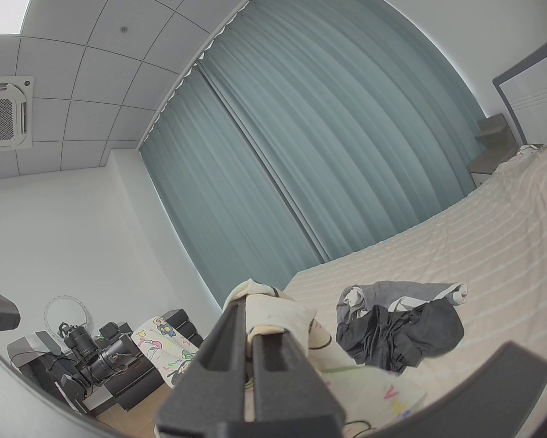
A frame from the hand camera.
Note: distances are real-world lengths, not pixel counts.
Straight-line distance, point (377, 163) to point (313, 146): 0.50m.
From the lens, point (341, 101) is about 1.25m away.
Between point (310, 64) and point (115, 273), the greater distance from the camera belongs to point (115, 273).
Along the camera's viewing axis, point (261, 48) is 1.32m out.
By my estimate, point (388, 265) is 0.92m from the camera.
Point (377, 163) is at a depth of 1.29m.
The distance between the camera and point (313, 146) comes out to 1.43m.
